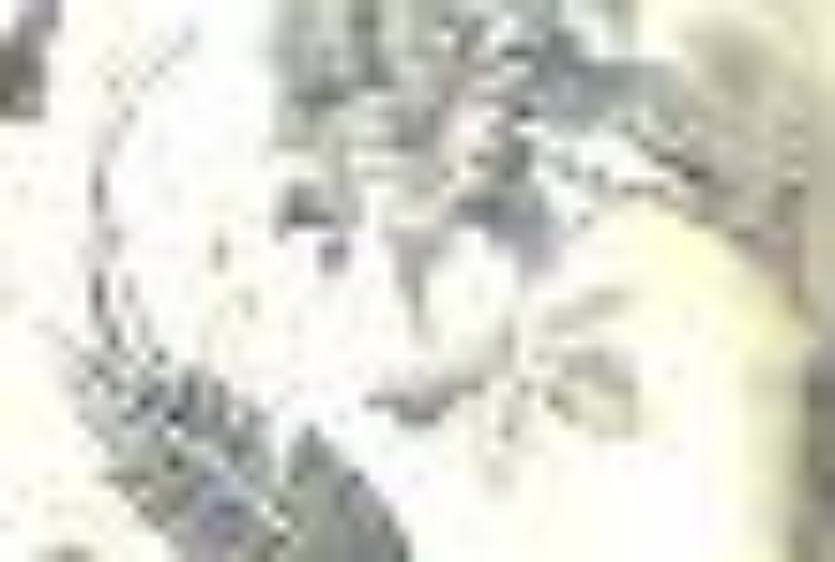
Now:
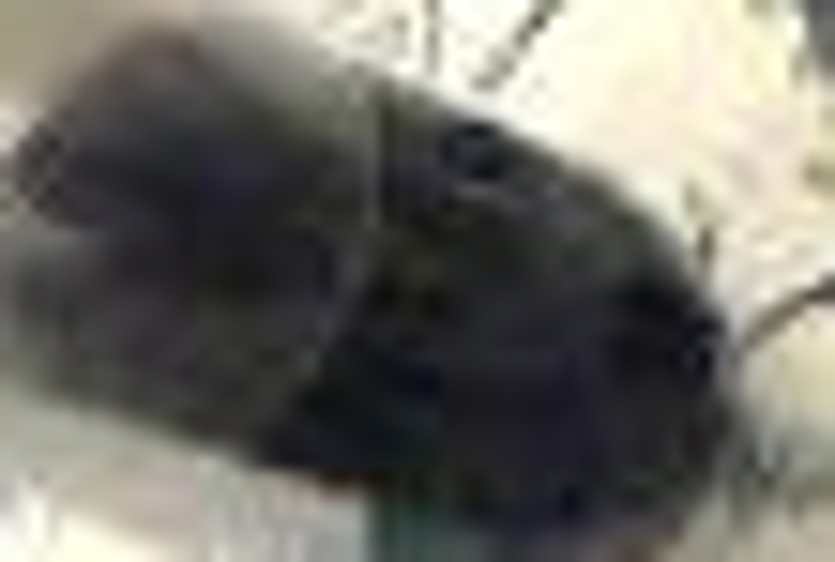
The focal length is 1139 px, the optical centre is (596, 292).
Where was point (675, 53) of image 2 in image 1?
out of view
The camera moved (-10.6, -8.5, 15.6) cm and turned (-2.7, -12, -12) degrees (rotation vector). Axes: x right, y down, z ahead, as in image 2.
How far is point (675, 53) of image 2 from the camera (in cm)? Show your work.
Match in image 1: out of view, so can't triangulate
Estimated depth ≈ 14.8 cm
